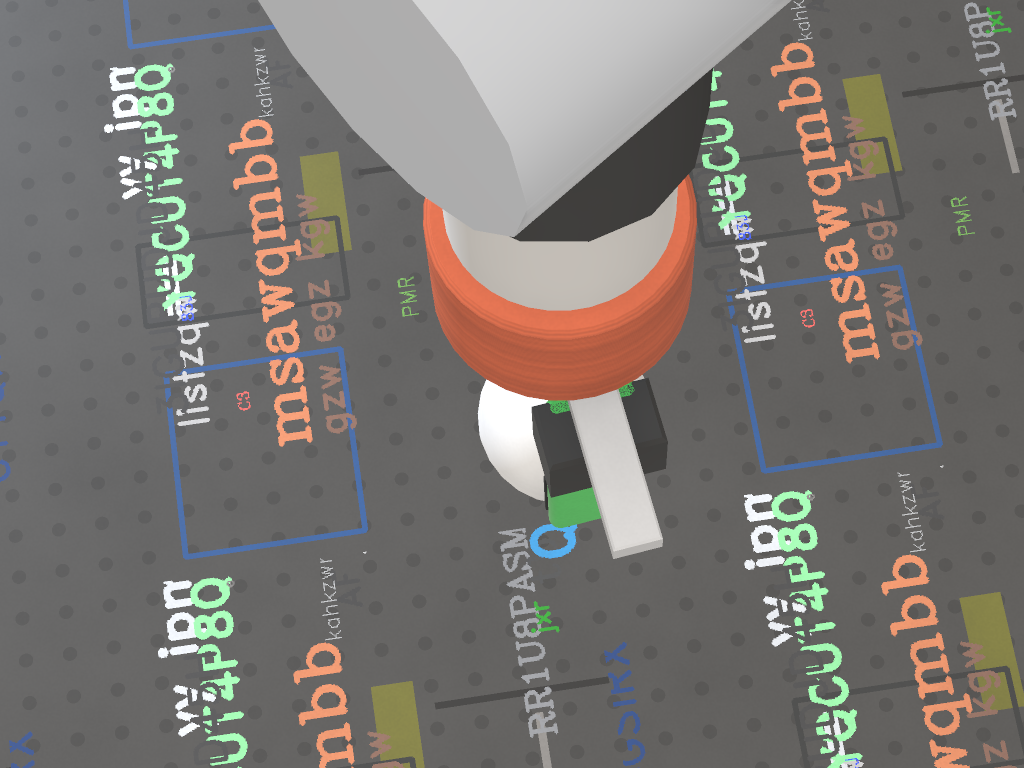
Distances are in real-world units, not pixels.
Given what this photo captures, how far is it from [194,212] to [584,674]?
19.2cm

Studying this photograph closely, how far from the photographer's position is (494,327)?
1.749ft

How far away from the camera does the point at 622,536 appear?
0.550 meters

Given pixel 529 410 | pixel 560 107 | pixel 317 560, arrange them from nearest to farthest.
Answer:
pixel 560 107 → pixel 529 410 → pixel 317 560

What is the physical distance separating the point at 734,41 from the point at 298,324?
1.204 feet

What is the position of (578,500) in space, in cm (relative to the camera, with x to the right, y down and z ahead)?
(1.6, 2.8, 61.8)

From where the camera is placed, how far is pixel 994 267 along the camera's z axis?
0.786 meters

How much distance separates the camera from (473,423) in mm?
770

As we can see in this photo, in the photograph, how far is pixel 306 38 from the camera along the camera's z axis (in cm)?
44.5

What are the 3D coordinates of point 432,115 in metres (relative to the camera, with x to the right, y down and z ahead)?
(-0.013, -0.044, 0.418)

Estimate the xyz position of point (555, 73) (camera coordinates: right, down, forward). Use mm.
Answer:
(7, -48, 399)

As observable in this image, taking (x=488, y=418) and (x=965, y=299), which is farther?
(x=965, y=299)

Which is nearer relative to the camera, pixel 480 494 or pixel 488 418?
pixel 488 418

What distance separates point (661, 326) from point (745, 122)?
272 millimetres

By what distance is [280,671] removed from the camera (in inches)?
29.24

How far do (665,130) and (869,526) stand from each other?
0.316 m

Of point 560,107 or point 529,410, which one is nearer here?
point 560,107

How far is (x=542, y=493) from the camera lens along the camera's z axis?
0.637m

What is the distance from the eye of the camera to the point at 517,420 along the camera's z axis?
628 millimetres

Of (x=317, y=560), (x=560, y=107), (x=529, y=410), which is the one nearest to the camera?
(x=560, y=107)

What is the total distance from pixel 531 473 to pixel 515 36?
25.1 centimetres

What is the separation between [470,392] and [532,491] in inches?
5.46

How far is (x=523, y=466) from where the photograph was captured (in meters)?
0.632
